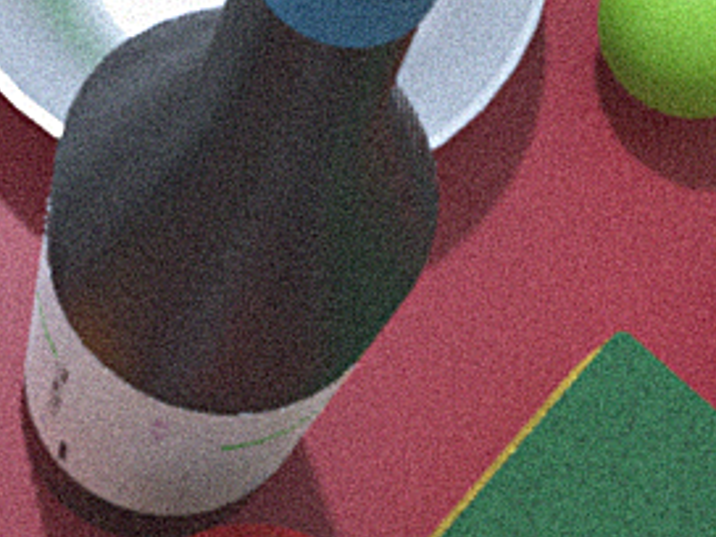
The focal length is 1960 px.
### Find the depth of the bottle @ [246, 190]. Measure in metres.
0.335 meters

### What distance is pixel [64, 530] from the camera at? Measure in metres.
0.540 meters

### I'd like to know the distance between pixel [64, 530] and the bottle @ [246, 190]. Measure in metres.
0.231 meters

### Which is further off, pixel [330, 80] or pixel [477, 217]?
pixel [477, 217]

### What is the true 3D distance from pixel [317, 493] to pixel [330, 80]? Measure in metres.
0.275 meters

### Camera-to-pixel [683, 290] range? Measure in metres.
0.600 meters

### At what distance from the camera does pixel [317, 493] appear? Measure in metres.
0.558 meters

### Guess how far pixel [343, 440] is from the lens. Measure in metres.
0.564 meters

